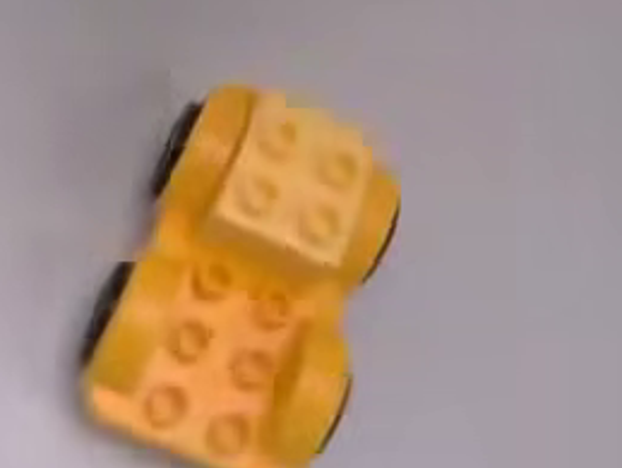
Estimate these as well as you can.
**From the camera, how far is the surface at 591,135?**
0.314 m.

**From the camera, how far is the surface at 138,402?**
0.208 m.

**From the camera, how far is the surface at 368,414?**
0.252 m.

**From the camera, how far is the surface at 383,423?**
0.253 m.

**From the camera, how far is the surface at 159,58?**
0.265 m.

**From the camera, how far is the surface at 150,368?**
0.208 m.

